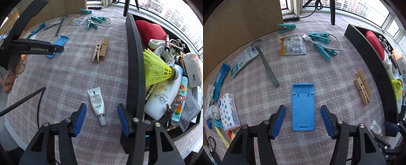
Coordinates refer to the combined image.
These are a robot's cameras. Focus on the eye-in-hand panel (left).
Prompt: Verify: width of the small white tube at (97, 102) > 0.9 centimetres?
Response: yep

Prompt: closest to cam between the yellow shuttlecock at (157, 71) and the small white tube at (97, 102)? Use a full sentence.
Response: When the yellow shuttlecock at (157, 71) and the small white tube at (97, 102) are compared by distance to the camera, the closer is the yellow shuttlecock.

